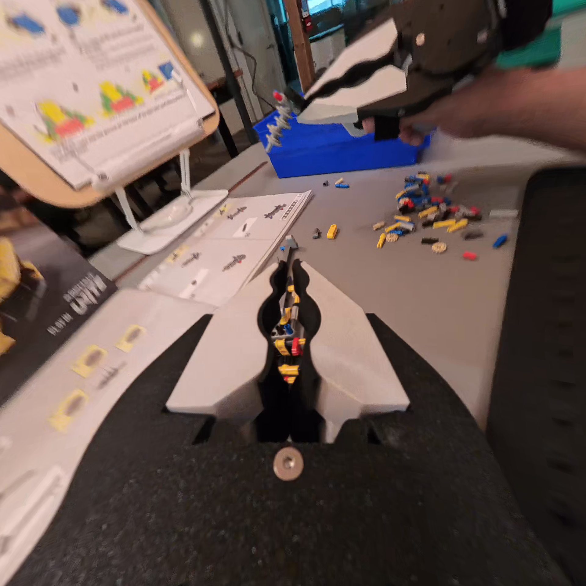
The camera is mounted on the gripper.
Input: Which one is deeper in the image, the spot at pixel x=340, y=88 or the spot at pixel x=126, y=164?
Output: The spot at pixel x=126, y=164.
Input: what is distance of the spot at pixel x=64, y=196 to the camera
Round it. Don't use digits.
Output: Thirty-three centimetres.
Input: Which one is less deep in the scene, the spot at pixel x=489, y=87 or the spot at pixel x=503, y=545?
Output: The spot at pixel x=503, y=545.
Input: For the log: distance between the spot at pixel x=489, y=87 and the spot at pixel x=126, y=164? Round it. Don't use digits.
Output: Forty-four centimetres.
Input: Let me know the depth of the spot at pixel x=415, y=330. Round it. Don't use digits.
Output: Twenty centimetres.
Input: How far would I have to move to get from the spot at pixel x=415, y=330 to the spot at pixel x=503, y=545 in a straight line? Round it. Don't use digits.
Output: Eighteen centimetres.
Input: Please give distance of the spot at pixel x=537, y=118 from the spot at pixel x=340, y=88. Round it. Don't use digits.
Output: Eighteen centimetres.
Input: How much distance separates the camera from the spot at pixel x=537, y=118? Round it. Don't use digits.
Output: Twenty-two centimetres.
